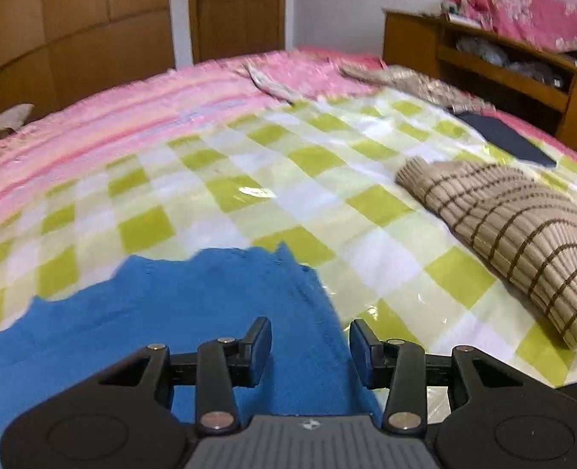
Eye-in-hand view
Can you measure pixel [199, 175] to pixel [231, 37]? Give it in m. 2.613 meters
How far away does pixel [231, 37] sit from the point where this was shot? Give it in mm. 2376 millimeters
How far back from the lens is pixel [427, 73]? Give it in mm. 1221 millimeters
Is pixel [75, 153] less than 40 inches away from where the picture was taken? yes
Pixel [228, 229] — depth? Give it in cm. 30.4 centimeters
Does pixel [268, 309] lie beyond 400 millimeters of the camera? no
